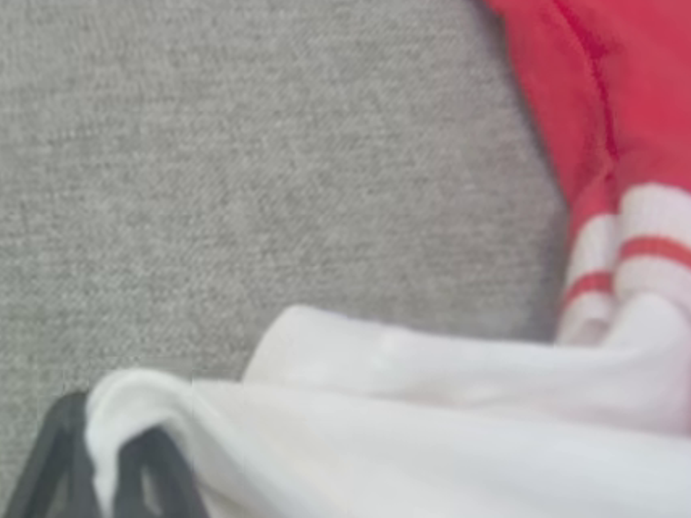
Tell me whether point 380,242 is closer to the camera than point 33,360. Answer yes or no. no
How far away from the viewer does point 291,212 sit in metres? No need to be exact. 0.12m
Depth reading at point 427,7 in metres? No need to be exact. 0.15m
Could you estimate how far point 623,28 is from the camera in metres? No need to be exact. 0.15m
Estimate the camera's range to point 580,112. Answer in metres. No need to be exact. 0.14m
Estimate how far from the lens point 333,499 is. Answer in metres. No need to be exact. 0.09m
